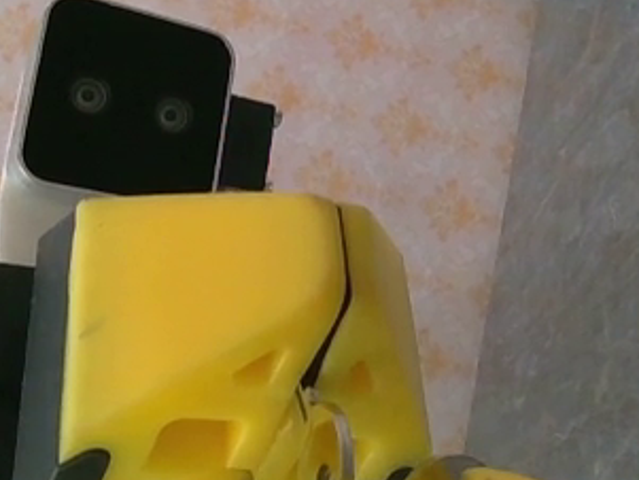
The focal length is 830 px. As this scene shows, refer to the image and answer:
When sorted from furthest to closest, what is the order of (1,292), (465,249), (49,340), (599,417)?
(465,249), (599,417), (1,292), (49,340)

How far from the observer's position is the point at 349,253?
3.76 inches

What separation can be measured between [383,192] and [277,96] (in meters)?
0.135

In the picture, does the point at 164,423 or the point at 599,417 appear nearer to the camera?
the point at 164,423

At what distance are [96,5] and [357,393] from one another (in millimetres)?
115

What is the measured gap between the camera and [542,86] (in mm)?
680

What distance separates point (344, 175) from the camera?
2.557 feet

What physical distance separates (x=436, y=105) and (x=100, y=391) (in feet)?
2.399

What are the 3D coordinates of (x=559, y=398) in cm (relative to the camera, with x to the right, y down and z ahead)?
(14.9, 9.8, 51.5)

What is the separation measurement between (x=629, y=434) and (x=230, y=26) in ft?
1.747

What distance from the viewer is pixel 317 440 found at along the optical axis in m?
0.106

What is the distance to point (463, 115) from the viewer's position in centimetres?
79.9

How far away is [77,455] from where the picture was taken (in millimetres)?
96

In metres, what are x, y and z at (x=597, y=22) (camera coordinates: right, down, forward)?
(0.199, -0.156, 0.578)

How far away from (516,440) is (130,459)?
0.512m

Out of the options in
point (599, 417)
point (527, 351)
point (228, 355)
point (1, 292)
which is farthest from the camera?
point (527, 351)

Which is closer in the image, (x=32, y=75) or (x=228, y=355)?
(x=228, y=355)

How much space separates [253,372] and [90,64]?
0.107m

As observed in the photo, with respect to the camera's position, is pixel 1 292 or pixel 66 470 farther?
pixel 1 292

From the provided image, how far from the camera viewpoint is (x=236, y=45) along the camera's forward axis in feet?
2.567

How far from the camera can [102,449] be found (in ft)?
0.314

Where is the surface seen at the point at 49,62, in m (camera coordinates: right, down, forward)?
(-0.056, -0.037, 0.174)

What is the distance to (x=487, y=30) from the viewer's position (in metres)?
0.812
